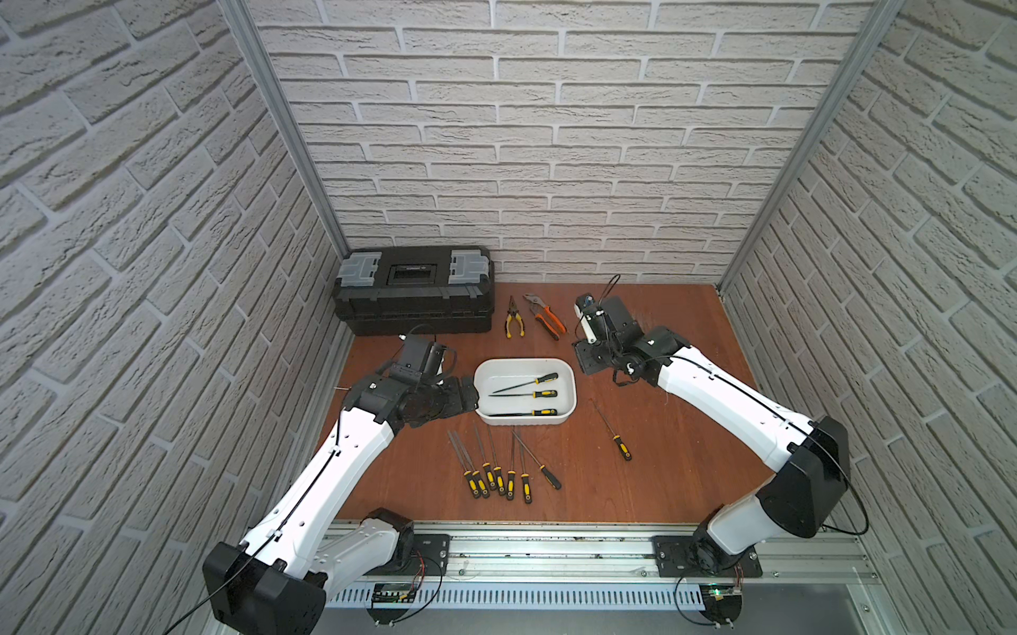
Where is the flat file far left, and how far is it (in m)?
(470, 477), 0.850 m
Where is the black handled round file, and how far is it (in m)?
(554, 482), 0.839 m
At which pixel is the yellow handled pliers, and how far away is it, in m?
(512, 312), 1.144 m
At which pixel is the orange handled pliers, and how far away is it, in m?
(544, 314), 1.145 m
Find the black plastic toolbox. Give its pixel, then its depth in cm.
(449, 288), 97.9 cm
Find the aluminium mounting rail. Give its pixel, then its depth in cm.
(480, 555), 76.8 cm
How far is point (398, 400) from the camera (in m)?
0.506
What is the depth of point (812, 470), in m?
0.417
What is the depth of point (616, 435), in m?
0.907
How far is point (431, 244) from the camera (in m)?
1.153
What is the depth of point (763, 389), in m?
1.054
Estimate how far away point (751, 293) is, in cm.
113.9
